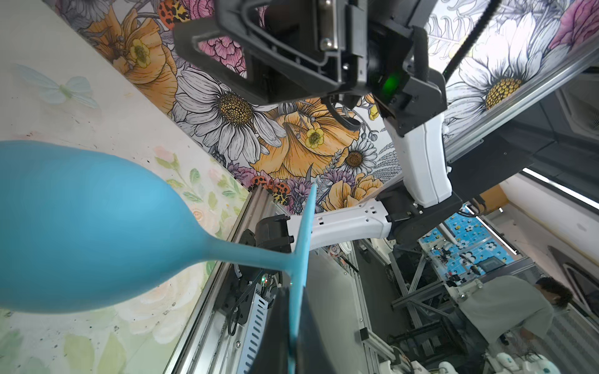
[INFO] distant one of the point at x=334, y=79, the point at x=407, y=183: point at x=407, y=183
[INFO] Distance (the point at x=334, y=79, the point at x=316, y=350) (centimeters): 13.3
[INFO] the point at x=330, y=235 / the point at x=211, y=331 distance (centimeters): 25.1
